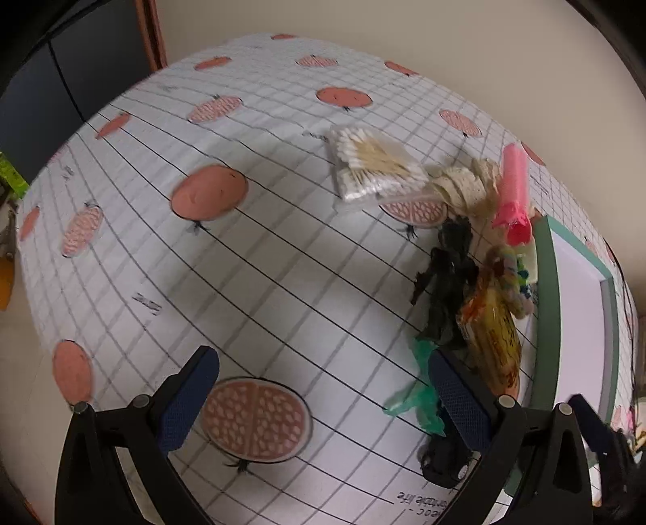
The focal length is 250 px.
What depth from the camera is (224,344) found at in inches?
5.84

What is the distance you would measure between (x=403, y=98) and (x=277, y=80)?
7.12 inches

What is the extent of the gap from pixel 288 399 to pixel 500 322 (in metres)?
0.141

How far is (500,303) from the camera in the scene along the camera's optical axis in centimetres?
12.5

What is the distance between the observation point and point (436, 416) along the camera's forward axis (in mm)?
133

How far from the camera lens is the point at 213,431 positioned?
0.127 metres

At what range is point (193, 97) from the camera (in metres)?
0.246

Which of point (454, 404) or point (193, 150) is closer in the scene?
point (454, 404)

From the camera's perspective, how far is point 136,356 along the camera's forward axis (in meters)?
0.137

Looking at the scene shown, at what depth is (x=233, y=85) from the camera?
258 mm

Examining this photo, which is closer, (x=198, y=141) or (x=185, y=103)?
(x=198, y=141)

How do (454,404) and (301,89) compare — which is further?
(301,89)

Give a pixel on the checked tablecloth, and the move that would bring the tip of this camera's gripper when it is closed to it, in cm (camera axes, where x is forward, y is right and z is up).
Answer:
(242, 263), offset (3.8, -5.5, 4.5)

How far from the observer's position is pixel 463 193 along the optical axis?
0.178 meters

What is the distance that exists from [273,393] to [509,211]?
21.1 cm

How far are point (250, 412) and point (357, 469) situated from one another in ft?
0.264

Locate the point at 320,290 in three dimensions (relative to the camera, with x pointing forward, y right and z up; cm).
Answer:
(16.6, 0.0, -0.8)

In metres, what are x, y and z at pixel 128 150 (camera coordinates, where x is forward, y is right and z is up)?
(0.206, -0.238, 0.157)
